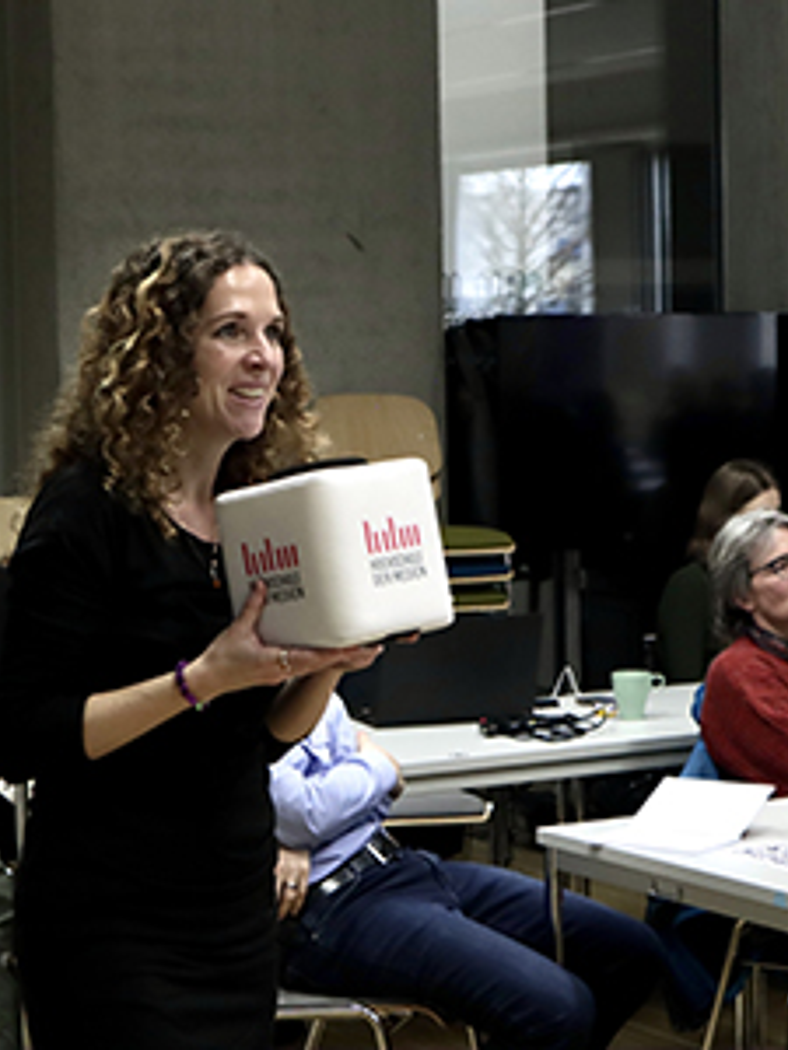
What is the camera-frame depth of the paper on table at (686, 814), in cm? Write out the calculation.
Edges: (618, 839), (772, 789)
Real size across the line of sight ≈ 27.8 cm
Size in the image = √((772 - 618)² + (839 - 789)²) = 162 px
Focal length ≈ 1840 px
Depth = focal length · real size / size in the image = 1840 · 27.8 / 162 = 315.8 cm
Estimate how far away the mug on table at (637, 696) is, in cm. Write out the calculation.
Edges: (611, 683), (663, 683)
Real size across the line of sight ≈ 12.4 cm
Size in the image = 663 - 611 = 52 px
Depth = focal length · real size / size in the image = 1840 · 12.4 / 52 = 438.8 cm
